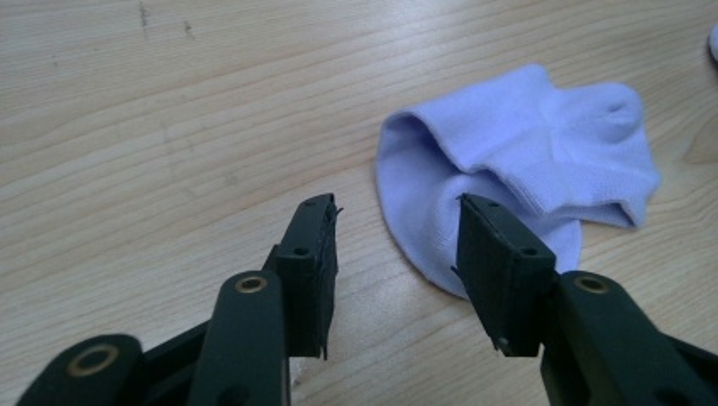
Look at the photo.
Input: How far back from the lens is the spot at 419,195?
Output: 141 mm.
Input: For this image, is the spot at 166,85 less than 70 mm away from the camera?
Output: No.
Input: What's the camera depth reading for the spot at 237,207?
Output: 144 mm.
Input: Which one is closer to the lens, the spot at 77,207 or the spot at 41,60, in this image?
Output: The spot at 77,207.
Input: Tell me the distance from the camera to the spot at 214,49.
Output: 186 mm.
Input: Guess how far the spot at 349,66 is from the lens.
Output: 184 mm.
